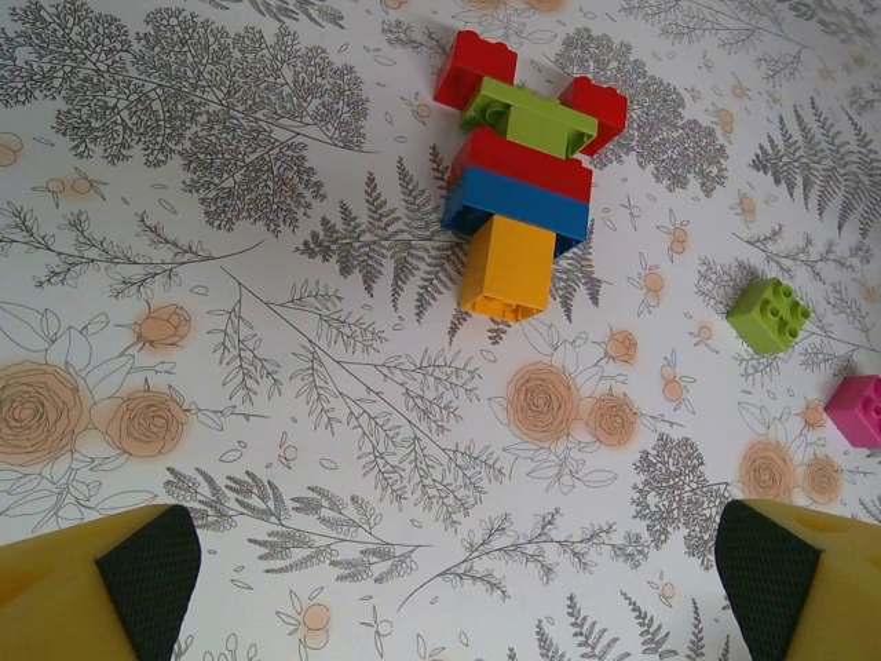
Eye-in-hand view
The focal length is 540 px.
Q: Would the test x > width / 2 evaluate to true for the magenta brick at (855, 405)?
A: Yes
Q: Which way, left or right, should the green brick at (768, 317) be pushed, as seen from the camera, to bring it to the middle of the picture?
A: Left
